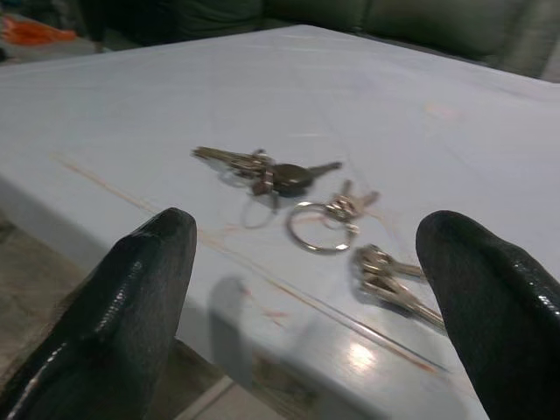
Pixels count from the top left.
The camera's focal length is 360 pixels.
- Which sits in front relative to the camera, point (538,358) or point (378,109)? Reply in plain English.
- Of point (538,358) and point (378,109), the shallower in depth is point (538,358).
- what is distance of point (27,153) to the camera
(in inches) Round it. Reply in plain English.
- The z-distance from the camera to point (27,153) is 9 inches.
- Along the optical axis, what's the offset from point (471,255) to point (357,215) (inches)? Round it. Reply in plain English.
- The camera's distance to point (357,215) is greater than its distance to point (471,255) by 6 inches.
